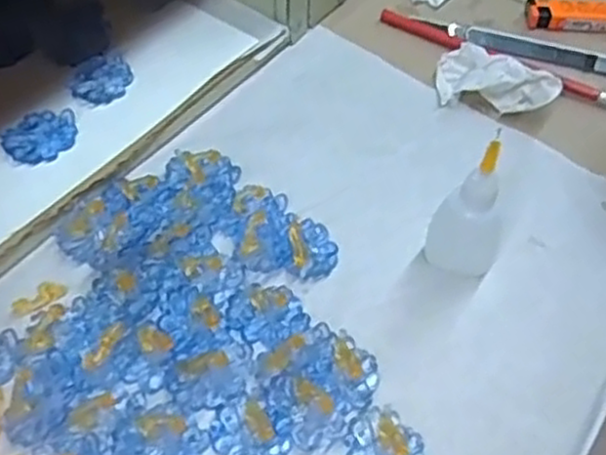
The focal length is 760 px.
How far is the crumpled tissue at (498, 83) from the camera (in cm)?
45.9
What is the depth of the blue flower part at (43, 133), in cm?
39.0
